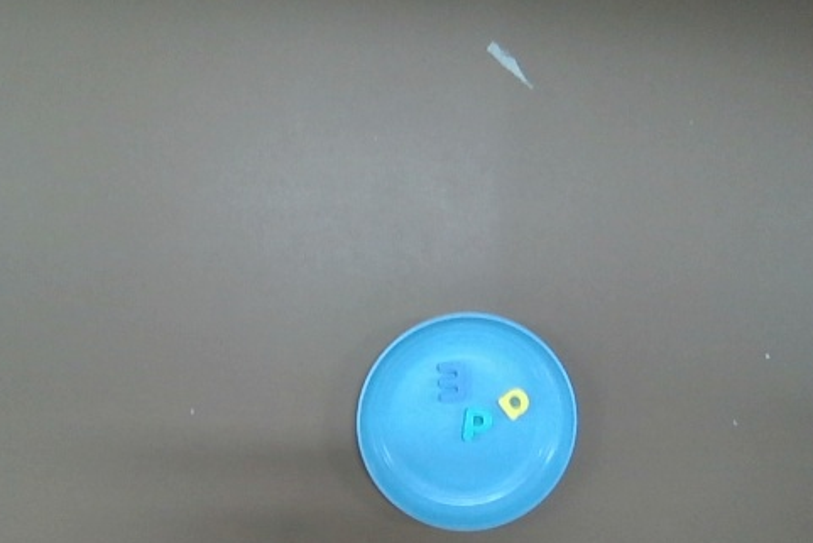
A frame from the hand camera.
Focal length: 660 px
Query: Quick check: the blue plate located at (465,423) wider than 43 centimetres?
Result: no
